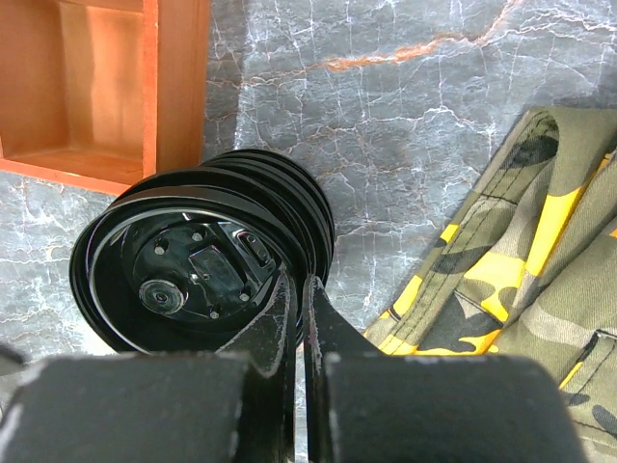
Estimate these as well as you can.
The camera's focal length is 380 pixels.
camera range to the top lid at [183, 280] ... 15.7 centimetres
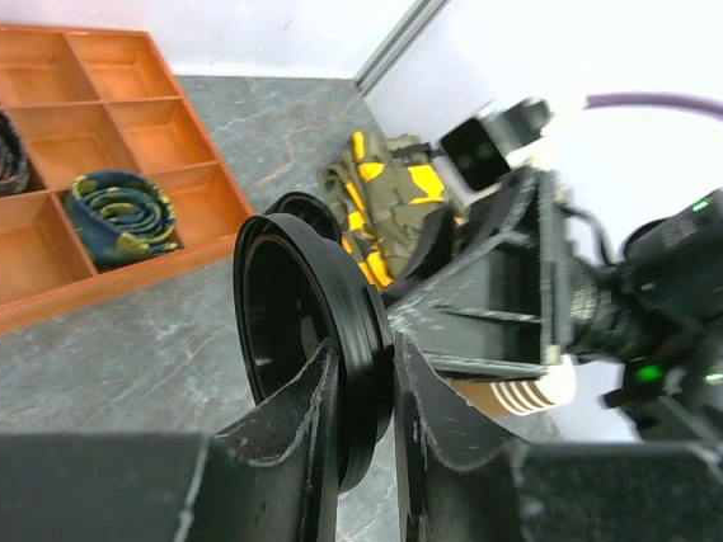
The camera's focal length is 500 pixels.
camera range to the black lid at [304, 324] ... 17.8 centimetres
